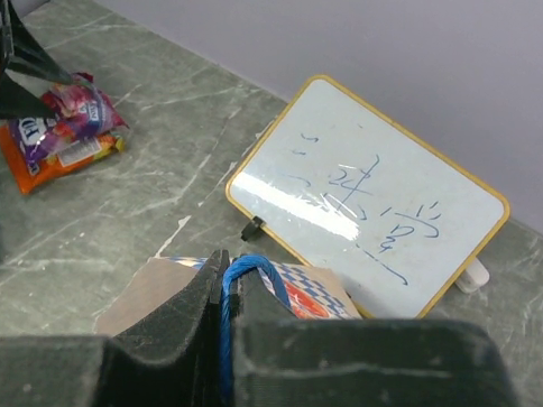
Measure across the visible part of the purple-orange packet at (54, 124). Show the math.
True span ≈ 14.1 cm
Opposite edges: (17, 146), (107, 95)
Span in pixels = sqrt((107 - 17)^2 + (146 - 95)^2) = 103 px
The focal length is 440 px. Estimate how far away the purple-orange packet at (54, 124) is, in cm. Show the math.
Distance = focal length * true span / span in pixels = 440 * 14.1 / 103 = 60.2 cm
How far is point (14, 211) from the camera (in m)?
0.60
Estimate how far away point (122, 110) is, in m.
0.71
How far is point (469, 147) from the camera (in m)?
0.62
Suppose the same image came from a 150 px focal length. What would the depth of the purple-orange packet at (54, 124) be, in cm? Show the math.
Distance = focal length * true span / span in pixels = 150 * 14.1 / 103 = 20.5 cm
